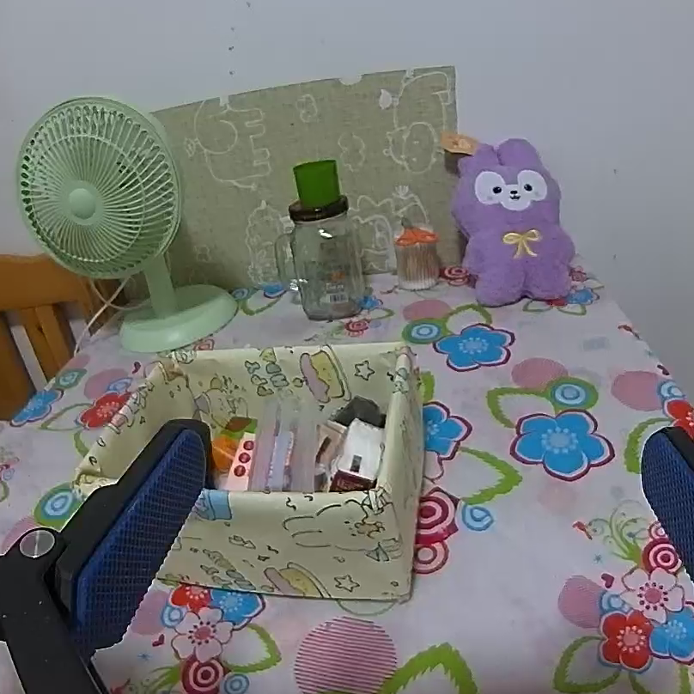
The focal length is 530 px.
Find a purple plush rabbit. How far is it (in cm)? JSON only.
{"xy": [519, 251], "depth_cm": 60.9}
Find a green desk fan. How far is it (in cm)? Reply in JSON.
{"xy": [94, 165], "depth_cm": 46.8}
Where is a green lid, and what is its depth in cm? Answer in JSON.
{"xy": [319, 181], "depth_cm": 58.7}
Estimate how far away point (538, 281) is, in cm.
61.3
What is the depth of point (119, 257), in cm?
52.5
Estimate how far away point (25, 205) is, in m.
0.488
